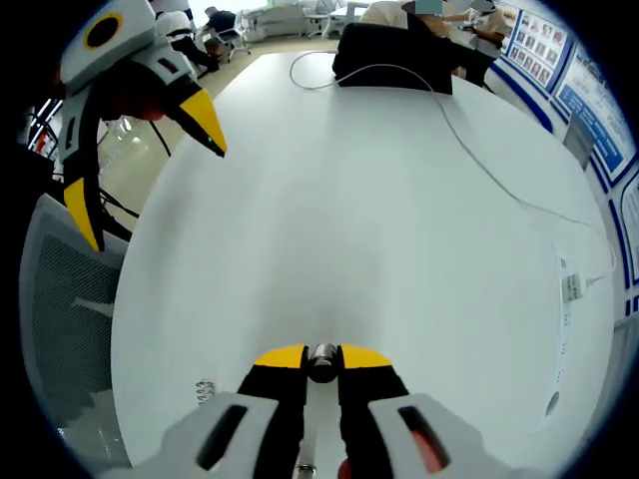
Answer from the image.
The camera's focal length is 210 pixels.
In this image, the depth of the spot at pixel (x=454, y=275) is roughly 15.6 centimetres.
In this image, the depth of the spot at pixel (x=273, y=169) is roughly 19.8 centimetres.
In the real scene, the spot at pixel (x=248, y=333) and the spot at pixel (x=340, y=173) are separated by 16.5 centimetres, point to point.
Judging by eye, the spot at pixel (x=185, y=152) is 22.0 centimetres from the camera.
The spot at pixel (x=248, y=333) lies at roughly 14.5 centimetres from the camera.
